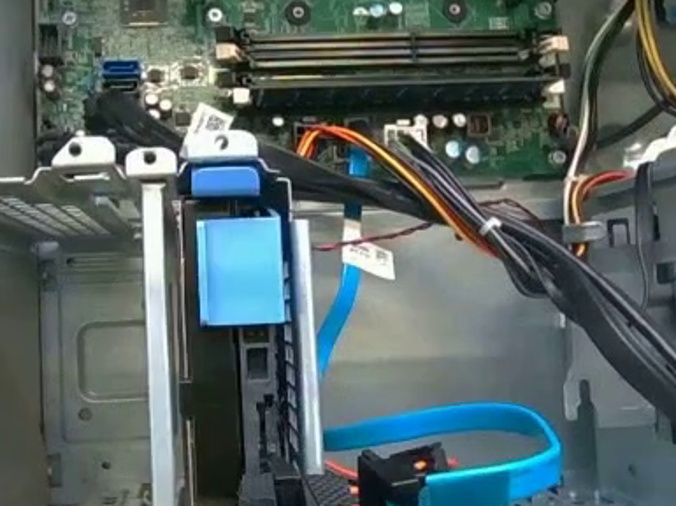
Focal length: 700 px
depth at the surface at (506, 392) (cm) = 34.6
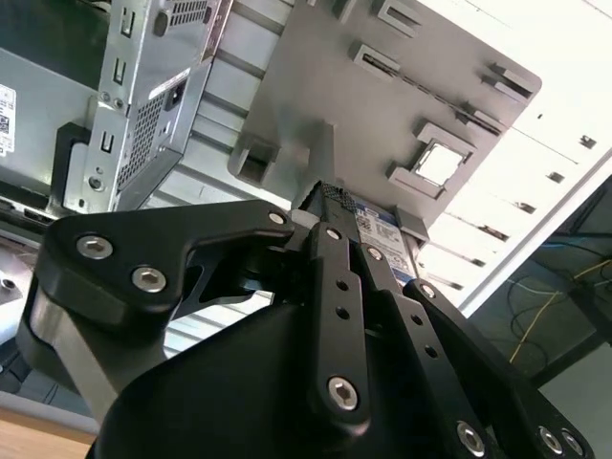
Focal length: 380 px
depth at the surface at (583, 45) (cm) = 31.1
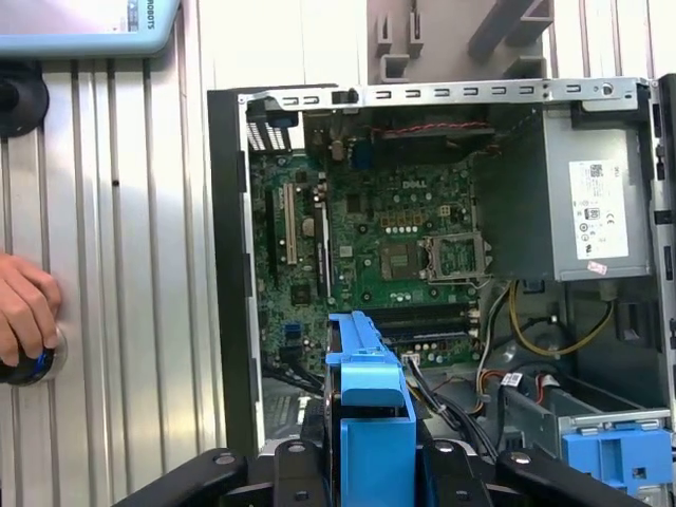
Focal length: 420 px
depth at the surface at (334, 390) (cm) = 12.3
